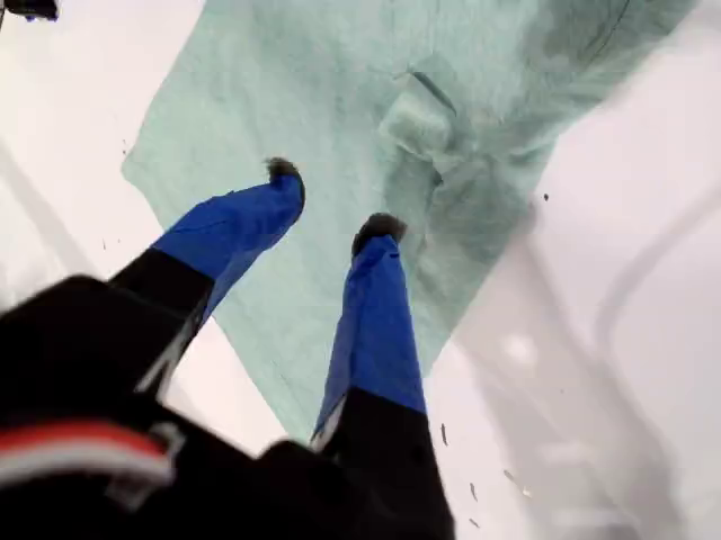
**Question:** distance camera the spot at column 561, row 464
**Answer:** Roughly 10.8 in.

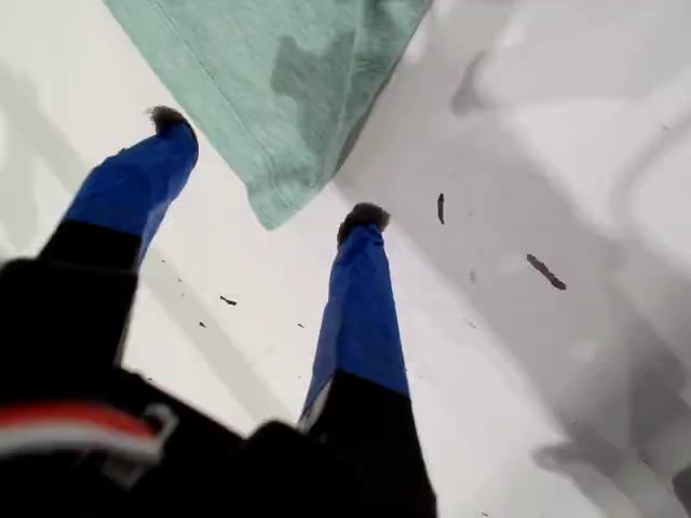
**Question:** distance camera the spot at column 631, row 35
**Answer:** Roughly 5.2 in.

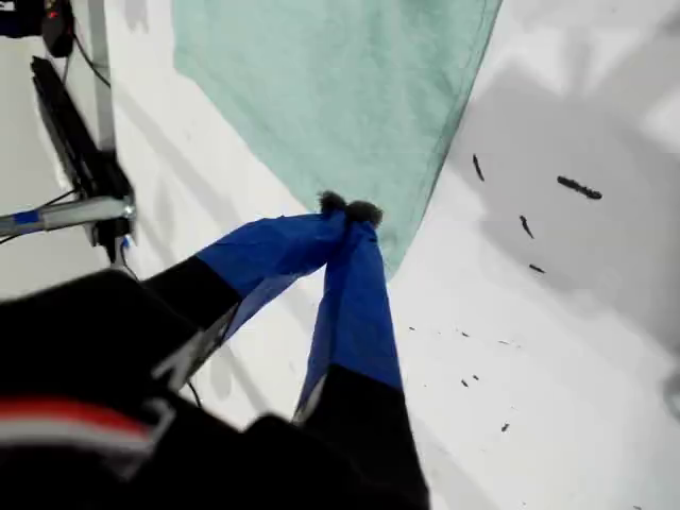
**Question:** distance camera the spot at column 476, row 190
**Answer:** Roughly 8.1 in.

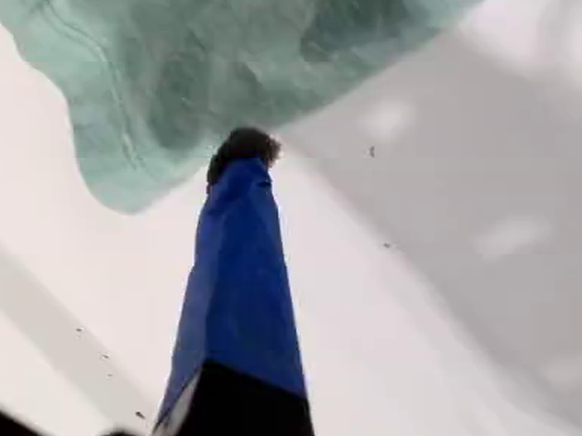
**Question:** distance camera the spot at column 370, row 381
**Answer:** Roughly 8.9 in.

